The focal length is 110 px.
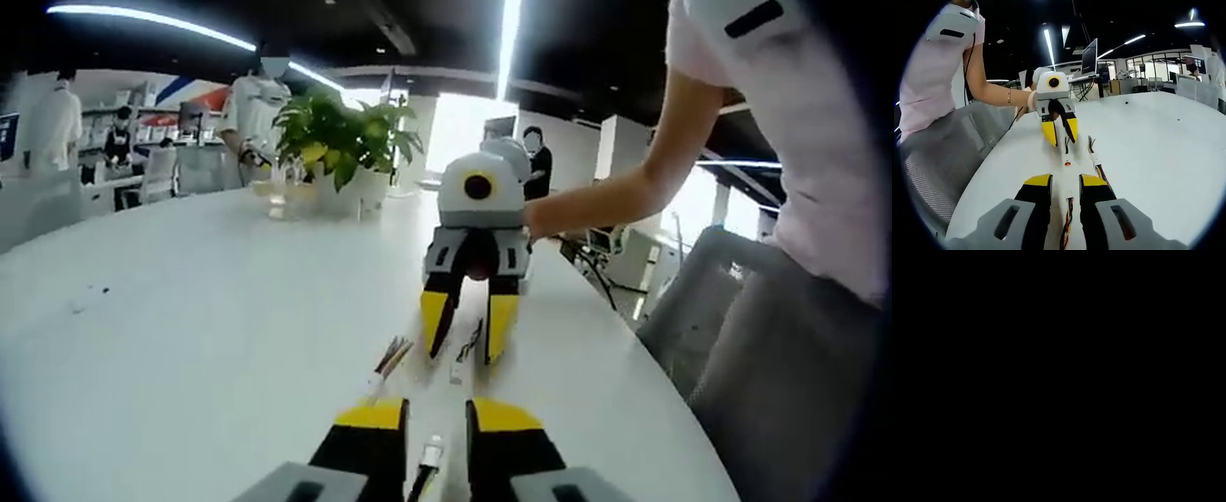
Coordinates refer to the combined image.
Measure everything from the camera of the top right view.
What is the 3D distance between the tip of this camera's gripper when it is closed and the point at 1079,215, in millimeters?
56

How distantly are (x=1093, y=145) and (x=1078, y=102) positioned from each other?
461 millimetres

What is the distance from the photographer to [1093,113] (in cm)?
40.5

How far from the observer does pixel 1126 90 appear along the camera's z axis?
418.1 centimetres

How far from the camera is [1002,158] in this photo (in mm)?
228

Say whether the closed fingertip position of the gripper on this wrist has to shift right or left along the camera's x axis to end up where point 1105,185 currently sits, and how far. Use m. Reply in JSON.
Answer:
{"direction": "right", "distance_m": 0.026}

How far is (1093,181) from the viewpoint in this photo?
91 millimetres

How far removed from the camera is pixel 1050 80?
8.93 inches

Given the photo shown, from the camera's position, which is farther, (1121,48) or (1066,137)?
(1121,48)

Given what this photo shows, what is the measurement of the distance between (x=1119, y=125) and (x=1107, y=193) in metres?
0.242

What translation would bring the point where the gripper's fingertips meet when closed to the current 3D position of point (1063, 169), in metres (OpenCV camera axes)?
(-0.011, 0.014, 0.043)

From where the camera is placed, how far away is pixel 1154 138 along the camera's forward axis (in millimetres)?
176

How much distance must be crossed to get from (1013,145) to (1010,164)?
0.093m

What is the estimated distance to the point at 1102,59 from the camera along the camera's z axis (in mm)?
4894

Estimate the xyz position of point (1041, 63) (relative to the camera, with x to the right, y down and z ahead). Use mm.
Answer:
(-1134, -3299, 4928)

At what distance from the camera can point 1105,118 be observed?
0.339 meters

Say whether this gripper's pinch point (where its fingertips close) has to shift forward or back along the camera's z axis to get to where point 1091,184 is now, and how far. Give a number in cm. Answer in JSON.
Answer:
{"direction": "back", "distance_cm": 4.1}

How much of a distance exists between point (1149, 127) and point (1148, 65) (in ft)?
20.541

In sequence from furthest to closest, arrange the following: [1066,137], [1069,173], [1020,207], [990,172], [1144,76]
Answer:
[1144,76]
[1066,137]
[990,172]
[1069,173]
[1020,207]

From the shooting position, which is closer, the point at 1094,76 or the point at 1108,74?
the point at 1094,76

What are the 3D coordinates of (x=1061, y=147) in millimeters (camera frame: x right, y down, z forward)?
(-5, 44, 234)

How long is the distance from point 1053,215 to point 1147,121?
0.322m

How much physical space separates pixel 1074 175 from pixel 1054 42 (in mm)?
4659

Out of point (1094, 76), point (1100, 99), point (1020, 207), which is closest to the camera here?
point (1020, 207)

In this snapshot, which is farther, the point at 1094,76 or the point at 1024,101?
the point at 1094,76

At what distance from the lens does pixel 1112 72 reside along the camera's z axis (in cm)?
496.1

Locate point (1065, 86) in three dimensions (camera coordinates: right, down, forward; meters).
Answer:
(0.006, -0.094, 0.243)
